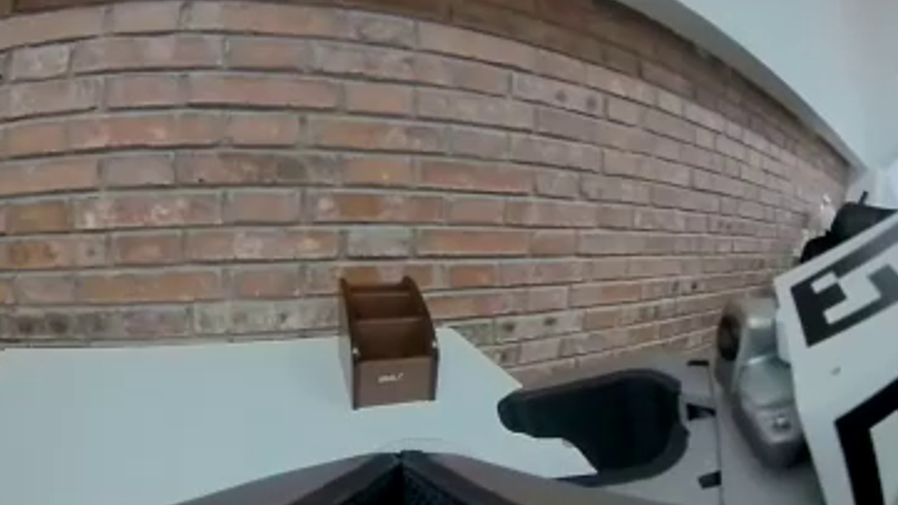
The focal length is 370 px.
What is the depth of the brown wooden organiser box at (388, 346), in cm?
47.7
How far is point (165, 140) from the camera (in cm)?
47.5
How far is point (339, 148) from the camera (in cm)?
56.0
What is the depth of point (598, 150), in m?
0.71
